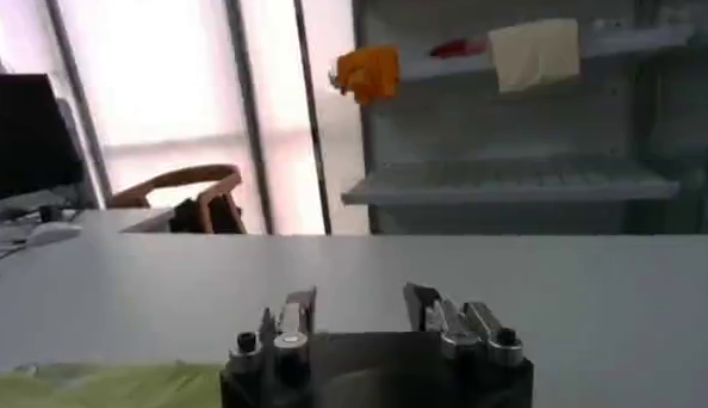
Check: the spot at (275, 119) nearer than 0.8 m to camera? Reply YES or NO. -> NO
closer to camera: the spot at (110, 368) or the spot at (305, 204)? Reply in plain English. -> I'd say the spot at (110, 368).
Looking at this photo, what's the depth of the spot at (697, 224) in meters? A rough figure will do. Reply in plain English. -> Around 0.9 m.
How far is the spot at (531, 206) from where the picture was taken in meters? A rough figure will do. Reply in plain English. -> I'd say 1.4 m.
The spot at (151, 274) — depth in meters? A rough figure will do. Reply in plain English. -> The spot at (151, 274) sits about 0.6 m away.
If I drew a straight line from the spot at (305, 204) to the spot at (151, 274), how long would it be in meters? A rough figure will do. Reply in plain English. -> Roughly 1.4 m.
